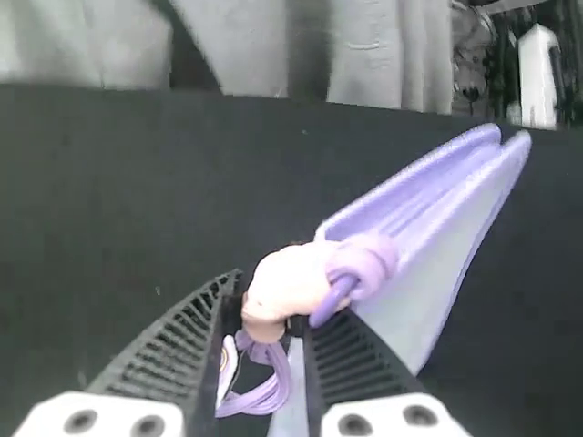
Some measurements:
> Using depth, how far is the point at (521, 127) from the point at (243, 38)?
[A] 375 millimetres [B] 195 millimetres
[A]
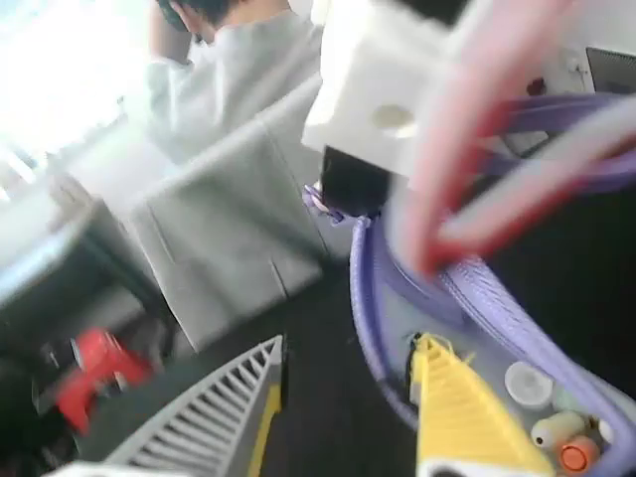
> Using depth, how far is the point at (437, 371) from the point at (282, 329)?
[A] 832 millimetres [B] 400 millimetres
[B]
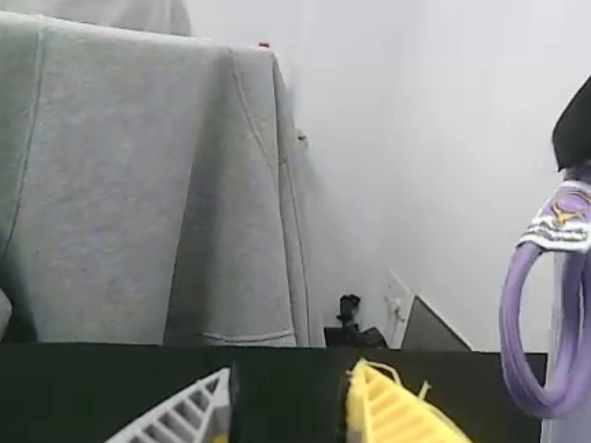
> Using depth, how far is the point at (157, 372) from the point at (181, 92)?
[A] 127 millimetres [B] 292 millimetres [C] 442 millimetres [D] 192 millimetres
[B]
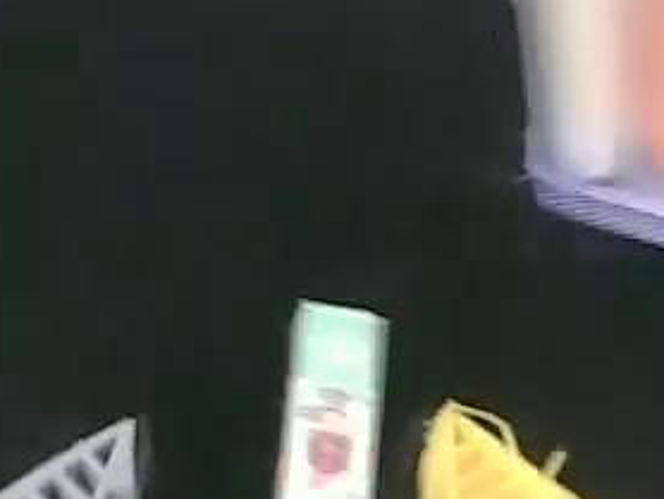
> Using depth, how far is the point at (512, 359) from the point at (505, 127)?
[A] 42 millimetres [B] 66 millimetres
[B]
